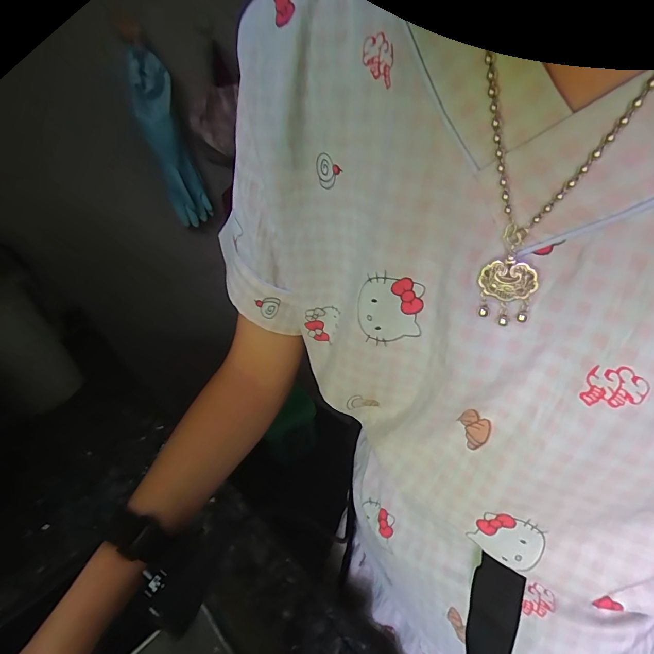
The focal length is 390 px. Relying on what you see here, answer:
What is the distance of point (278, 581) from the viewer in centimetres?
45.5

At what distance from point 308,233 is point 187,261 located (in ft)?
3.749

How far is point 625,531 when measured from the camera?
0.684 ft

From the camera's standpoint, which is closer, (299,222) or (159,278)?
(299,222)

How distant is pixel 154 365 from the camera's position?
125.6 cm

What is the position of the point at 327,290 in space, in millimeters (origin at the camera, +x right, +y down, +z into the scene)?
(0, -26, 283)

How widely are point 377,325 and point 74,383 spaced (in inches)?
38.94

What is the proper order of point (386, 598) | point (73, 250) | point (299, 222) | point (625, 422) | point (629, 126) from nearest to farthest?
point (629, 126), point (625, 422), point (299, 222), point (386, 598), point (73, 250)

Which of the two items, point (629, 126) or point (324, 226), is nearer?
point (629, 126)

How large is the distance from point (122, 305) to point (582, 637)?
3.968ft

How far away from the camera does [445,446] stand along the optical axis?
0.239 metres

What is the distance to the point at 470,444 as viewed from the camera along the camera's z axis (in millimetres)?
226

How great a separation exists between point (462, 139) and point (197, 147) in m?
1.205

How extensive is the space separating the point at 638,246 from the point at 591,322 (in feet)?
0.116

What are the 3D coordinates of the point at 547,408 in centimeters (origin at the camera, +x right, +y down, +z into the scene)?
(10.6, 3.9, 18.9)

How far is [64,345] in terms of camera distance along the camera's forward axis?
918 millimetres

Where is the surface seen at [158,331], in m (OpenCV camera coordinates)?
(-0.554, 0.016, 1.293)

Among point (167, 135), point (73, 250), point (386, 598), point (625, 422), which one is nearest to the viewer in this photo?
point (625, 422)

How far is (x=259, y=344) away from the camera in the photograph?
339 mm

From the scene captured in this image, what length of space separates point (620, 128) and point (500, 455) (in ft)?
0.520

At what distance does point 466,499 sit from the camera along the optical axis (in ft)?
0.756

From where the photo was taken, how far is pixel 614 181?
14.0 cm

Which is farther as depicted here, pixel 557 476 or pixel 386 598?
pixel 386 598
